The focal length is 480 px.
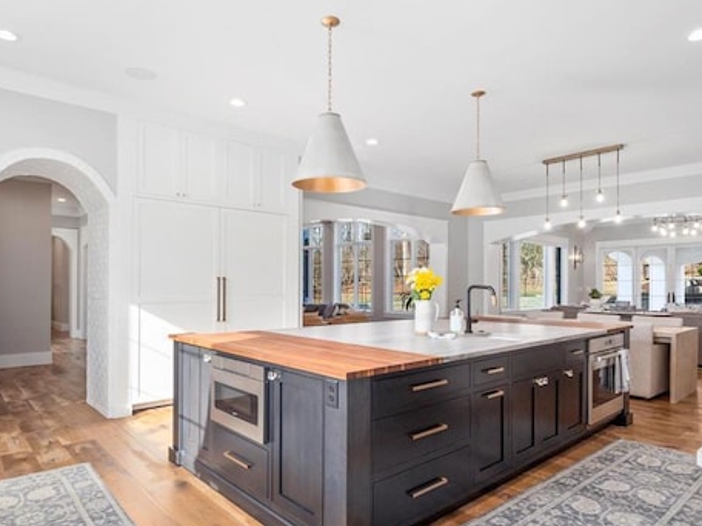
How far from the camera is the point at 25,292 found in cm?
689

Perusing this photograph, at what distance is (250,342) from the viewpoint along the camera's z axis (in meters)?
2.69

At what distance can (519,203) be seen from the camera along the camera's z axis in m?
7.99

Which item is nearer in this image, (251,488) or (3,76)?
(251,488)

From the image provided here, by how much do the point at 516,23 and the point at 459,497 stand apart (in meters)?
2.82

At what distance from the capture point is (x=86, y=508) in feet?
8.03

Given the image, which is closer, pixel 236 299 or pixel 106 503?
pixel 106 503

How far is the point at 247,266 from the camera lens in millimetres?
5114

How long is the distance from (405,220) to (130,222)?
14.2ft

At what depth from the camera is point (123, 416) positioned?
4191 millimetres

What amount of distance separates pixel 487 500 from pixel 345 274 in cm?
901

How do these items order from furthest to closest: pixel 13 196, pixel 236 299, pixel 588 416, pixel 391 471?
1. pixel 13 196
2. pixel 236 299
3. pixel 588 416
4. pixel 391 471

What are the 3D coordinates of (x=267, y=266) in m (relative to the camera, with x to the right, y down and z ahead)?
(-0.92, 0.05, 5.28)

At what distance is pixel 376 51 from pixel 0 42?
258cm

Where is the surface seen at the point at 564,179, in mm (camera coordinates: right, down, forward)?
(3115, -1217, 7126)

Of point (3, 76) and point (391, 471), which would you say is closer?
point (391, 471)

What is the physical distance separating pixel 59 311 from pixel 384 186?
834 cm

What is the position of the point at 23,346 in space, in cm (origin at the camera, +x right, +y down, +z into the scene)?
(-469, 121, 680)

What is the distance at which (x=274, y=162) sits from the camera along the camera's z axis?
212 inches

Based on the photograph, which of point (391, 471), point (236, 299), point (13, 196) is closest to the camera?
point (391, 471)

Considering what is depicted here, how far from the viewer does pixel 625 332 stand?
13.4ft

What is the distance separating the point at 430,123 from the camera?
16.4ft

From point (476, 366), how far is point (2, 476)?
2.91 meters
